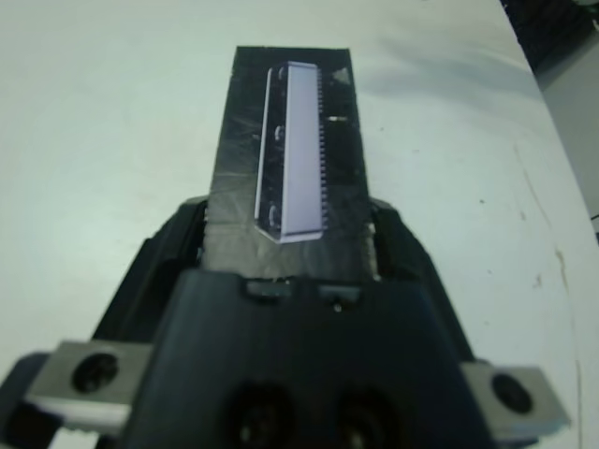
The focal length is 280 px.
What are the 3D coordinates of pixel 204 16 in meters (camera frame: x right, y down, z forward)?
(-0.073, -0.194, 0.253)

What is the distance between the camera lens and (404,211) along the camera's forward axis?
17.8cm

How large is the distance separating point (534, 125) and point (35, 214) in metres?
0.388

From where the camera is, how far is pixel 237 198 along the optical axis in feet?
0.299

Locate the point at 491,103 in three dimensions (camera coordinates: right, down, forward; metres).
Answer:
(0.196, -0.116, 0.258)

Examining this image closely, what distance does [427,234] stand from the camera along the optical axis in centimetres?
17.2

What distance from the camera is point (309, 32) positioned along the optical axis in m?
0.268

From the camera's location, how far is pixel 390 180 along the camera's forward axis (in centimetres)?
19.0

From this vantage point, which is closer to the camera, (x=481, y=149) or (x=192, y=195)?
(x=192, y=195)

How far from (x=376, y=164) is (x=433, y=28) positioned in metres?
0.246

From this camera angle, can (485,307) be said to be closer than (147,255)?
No

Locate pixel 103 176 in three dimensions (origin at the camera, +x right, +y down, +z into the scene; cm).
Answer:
(-10.2, -2.8, 15.7)

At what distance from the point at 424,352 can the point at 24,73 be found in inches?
10.98

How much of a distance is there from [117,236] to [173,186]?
40 millimetres

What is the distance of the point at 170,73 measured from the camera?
208 mm

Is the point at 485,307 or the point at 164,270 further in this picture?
the point at 485,307

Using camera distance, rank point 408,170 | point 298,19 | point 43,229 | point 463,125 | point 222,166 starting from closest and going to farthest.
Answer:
point 222,166 < point 43,229 < point 408,170 < point 463,125 < point 298,19

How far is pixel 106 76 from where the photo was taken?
0.644 feet

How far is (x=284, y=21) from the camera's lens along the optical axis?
10.65 inches

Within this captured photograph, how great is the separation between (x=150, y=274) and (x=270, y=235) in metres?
0.035

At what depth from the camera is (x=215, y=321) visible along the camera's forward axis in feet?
0.158

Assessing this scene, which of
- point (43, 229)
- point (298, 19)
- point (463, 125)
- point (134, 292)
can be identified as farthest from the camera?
point (298, 19)

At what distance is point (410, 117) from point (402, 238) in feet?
0.592
